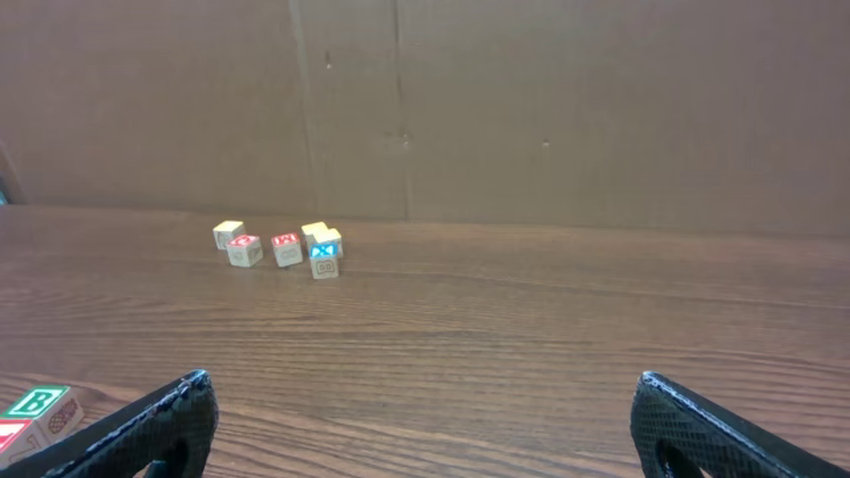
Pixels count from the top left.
[request] To line the tool tip up with the green-edged block located at (33, 404), do you move up or down in the image?
[reply] down
[request] fingertips to the green-edged block located at (33, 404), forward component along the gripper's axis only (centimetres)?
[reply] 15.7 centimeters
[request] Does the green-edged block located at (33, 404) lie left or right of the jaws?
[reply] left
